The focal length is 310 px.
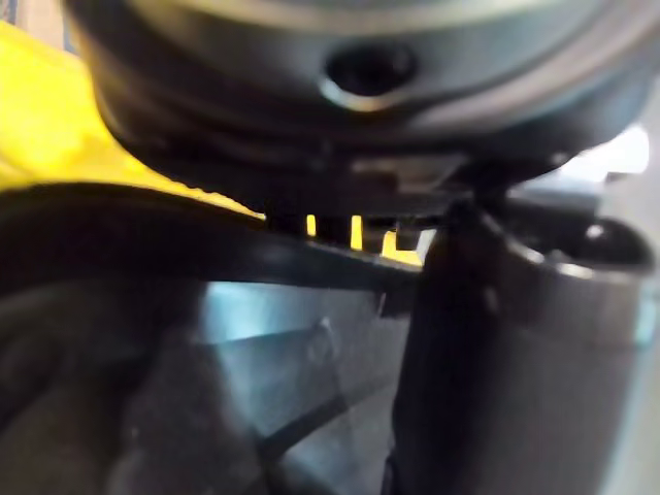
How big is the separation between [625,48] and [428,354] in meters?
0.053

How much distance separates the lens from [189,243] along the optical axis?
0.079 metres

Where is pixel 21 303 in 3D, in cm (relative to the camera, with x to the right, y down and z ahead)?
(-7.1, 0.9, 6.7)

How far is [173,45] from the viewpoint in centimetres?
4.1

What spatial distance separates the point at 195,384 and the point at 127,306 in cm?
3.2

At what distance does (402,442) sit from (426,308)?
3.2cm

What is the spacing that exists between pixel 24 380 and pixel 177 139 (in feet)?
0.209

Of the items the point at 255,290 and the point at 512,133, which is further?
the point at 255,290

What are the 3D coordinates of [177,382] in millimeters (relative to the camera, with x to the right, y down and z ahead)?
(-48, 35, 91)

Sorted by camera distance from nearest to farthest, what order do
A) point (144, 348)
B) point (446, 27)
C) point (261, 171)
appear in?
point (446, 27) → point (261, 171) → point (144, 348)

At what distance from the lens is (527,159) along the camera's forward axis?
49mm

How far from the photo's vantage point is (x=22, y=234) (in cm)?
6.2

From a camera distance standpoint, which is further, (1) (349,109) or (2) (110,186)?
(2) (110,186)

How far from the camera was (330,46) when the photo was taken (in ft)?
0.130

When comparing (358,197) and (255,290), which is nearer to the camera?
(358,197)

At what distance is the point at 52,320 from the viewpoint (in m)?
0.070

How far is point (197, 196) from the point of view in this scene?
0.275ft

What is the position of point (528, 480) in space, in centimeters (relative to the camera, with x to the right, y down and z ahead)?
(3.0, 3.5, 5.0)

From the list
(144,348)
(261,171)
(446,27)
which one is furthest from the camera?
(144,348)

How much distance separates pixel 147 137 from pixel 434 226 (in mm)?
63

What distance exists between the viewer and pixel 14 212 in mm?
63

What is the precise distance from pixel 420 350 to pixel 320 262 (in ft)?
0.144

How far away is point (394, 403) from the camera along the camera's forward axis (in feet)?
0.236
